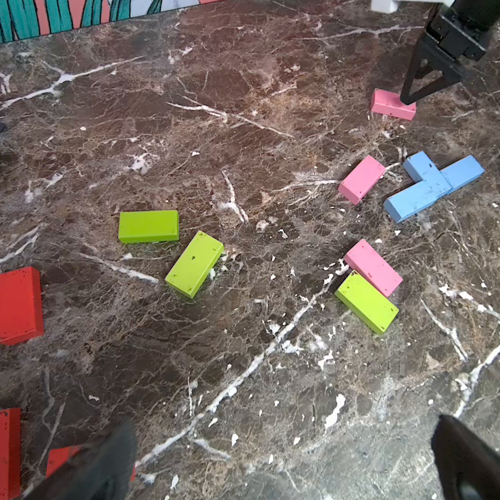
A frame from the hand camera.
After flipping this image so left swaps with right, is the paired lime green block at column 361, row 297 on the left or right?
a: left b: right
=> a
If this picture were projected onto a translucent screen, which side would the paired pink block at column 365, row 261 be on for someone watching from behind it: left or right?
a: right b: left
=> b
Which side of the image centre is crowded by the paired lime green block at column 361, row 297, left or right?
a: right b: left
=> a
